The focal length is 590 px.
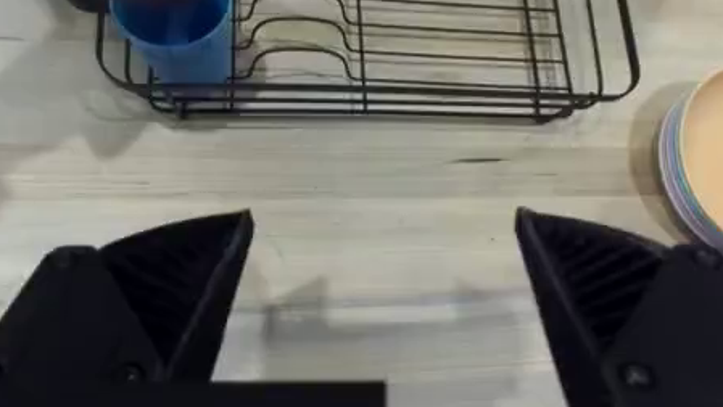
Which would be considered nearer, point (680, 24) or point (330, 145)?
point (330, 145)

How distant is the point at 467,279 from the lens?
48.9cm

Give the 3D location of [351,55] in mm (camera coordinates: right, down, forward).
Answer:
(-9, -133, 519)

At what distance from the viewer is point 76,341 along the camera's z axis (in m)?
0.129

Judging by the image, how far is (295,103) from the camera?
500 mm

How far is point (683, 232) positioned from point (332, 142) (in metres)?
0.327

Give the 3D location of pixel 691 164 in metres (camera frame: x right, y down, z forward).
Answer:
(0.294, -0.034, 0.516)

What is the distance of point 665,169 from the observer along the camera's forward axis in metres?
0.508

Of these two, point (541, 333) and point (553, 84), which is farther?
point (553, 84)

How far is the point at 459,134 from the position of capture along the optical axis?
1.697 ft

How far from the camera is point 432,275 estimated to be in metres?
0.485

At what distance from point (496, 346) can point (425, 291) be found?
7.2 centimetres

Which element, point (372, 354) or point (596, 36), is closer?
point (372, 354)

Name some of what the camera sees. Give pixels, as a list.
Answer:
- blue cup (176, 21)

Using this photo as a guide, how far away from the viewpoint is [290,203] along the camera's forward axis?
481 mm

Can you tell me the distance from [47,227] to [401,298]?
0.903ft

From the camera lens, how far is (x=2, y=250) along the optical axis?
1.449 feet

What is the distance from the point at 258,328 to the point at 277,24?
10.27 inches
